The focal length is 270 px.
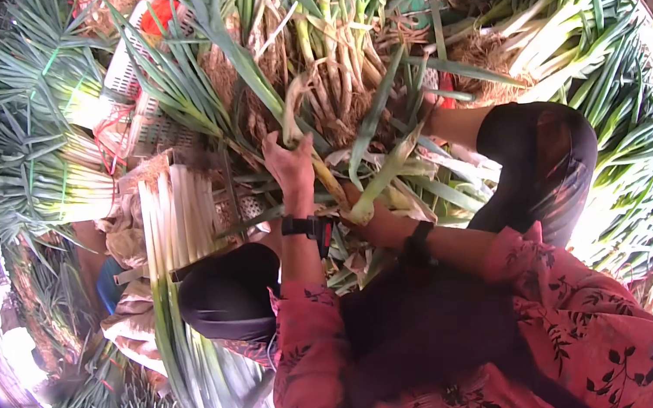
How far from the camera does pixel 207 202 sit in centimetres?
64.3

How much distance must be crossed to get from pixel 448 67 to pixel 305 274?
570 mm

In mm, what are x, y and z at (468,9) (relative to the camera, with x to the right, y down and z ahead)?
(456, -631, 607)

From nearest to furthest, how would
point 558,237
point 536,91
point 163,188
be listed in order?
point 558,237 → point 536,91 → point 163,188

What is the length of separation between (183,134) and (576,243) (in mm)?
1295

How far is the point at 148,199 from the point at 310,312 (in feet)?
2.08

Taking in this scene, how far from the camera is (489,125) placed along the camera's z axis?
0.39m

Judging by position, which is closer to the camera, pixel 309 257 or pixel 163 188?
pixel 309 257

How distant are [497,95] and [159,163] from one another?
2.815 ft

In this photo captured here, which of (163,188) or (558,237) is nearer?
(558,237)

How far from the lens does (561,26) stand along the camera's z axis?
0.39m

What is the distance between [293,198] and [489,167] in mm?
514

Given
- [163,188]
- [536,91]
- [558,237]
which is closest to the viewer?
[558,237]

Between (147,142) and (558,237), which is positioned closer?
(558,237)

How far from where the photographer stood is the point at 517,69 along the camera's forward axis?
47.2cm

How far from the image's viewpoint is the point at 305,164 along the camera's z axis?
41.1 centimetres

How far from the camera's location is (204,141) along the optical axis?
2.847 feet

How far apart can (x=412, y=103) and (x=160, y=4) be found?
801 mm

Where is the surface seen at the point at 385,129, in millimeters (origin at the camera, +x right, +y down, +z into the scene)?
(147, -187, 642)

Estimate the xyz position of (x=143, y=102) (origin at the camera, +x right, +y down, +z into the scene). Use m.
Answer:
(-0.517, -0.264, 0.574)

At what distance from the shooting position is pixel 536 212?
0.30 metres

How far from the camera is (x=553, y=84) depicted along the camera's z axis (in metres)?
0.46

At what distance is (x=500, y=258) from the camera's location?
0.988 ft
